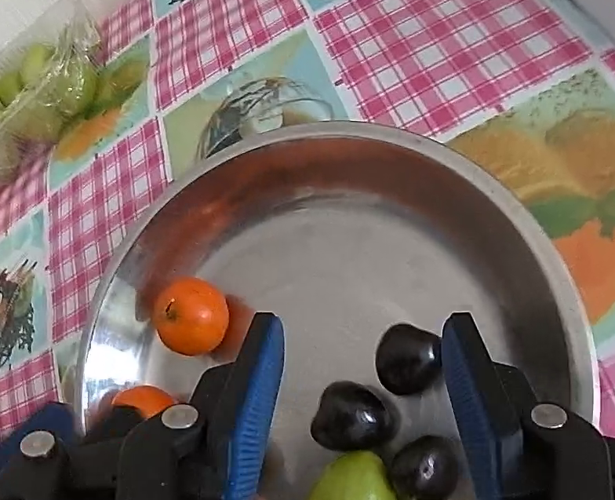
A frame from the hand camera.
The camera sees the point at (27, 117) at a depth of 13.3 inches.
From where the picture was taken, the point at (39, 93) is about 12.7 inches away.
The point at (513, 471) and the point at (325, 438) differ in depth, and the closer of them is the point at (513, 471).
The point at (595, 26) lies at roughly 7.9 inches from the camera.
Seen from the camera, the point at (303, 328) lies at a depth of 8.6 inches.
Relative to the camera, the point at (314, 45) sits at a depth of 10.9 inches.
